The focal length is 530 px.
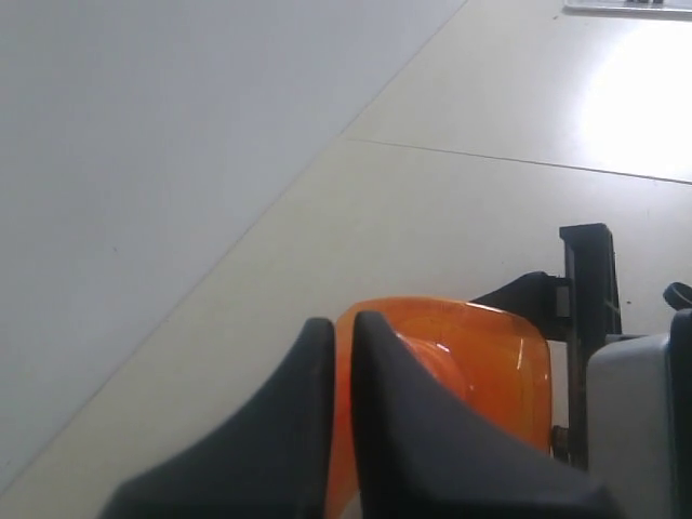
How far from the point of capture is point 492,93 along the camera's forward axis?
0.733 metres

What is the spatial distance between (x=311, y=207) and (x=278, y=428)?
535 millimetres

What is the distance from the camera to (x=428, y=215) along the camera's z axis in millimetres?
562

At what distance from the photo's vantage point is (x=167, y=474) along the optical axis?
0.206 feet

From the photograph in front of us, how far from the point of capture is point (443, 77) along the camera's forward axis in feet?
2.597

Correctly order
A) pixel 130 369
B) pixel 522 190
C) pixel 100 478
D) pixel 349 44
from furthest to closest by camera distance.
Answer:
pixel 349 44
pixel 522 190
pixel 130 369
pixel 100 478

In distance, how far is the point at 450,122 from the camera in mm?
693

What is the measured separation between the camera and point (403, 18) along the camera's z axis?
808 mm

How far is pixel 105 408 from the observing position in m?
0.454

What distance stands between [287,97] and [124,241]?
9.95 inches

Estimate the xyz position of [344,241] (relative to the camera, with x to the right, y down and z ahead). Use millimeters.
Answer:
(0, 6, 552)

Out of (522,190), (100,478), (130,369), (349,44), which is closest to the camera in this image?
(100,478)

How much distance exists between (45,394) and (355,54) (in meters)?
0.530

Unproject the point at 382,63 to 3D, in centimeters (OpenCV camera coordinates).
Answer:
(5.6, -25.2, 78.1)

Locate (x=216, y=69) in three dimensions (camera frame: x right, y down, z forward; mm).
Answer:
(-122, -159, 514)

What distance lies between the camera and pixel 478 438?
2.88 inches

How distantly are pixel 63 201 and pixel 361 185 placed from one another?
1.040 ft

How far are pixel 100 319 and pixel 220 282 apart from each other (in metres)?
0.115

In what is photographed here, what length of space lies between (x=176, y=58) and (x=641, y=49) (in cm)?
64.9

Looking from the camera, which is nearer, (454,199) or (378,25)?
(454,199)

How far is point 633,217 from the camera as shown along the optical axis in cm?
51.3

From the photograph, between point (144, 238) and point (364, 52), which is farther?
point (364, 52)

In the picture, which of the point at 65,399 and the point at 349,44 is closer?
the point at 65,399
